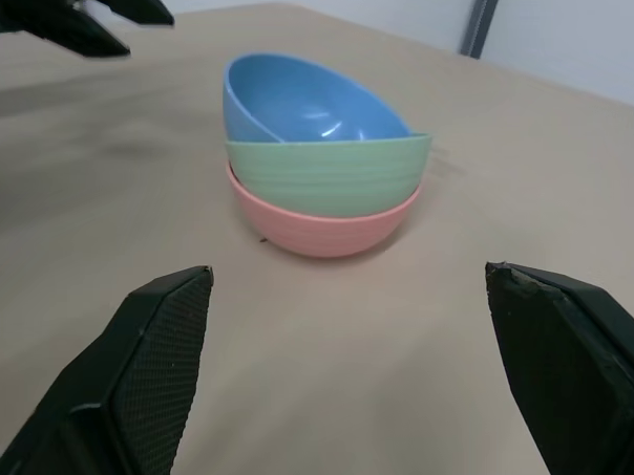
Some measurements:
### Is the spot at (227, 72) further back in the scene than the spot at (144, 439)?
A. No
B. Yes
B. Yes

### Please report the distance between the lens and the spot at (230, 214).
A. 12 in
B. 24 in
A. 12 in

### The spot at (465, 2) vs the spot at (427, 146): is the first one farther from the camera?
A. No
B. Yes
B. Yes

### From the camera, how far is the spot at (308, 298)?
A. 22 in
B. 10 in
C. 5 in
B. 10 in

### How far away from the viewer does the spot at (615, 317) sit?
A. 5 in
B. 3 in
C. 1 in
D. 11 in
B. 3 in

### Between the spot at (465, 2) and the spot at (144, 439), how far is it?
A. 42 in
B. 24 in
A. 42 in

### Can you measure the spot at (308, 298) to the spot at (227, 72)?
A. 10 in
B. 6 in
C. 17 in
B. 6 in

